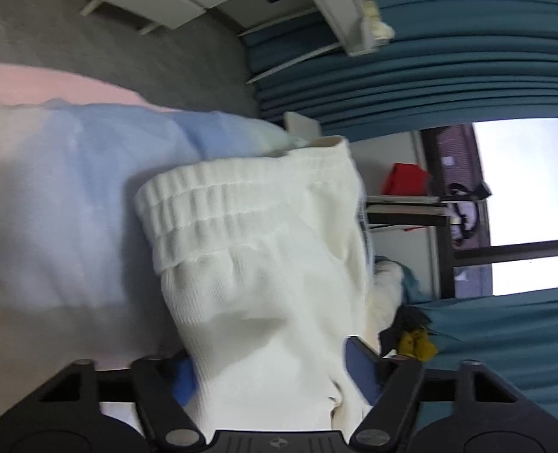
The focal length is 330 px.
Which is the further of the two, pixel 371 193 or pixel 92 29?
pixel 371 193

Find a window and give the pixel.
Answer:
(528, 178)

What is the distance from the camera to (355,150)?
1.94m

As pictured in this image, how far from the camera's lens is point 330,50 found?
1.79 metres

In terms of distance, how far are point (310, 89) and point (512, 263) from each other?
172.5 cm

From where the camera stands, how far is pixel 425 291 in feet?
5.99

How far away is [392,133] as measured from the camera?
1793 mm

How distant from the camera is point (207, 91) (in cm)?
152.1

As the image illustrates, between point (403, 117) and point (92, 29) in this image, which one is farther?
point (403, 117)

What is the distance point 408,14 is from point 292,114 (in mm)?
1233

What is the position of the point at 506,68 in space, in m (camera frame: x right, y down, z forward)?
(1.342, -1.005, 1.424)

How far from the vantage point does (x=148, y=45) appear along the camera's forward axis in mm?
1143

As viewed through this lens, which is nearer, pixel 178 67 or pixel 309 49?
pixel 178 67

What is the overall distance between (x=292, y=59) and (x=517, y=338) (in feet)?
7.38

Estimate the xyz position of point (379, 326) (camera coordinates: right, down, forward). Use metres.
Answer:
(0.473, 0.458, 1.414)

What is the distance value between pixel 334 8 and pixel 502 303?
5.746 ft

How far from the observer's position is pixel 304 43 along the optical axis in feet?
5.99

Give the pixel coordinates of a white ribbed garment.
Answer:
(262,275)

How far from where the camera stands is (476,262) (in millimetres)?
1825
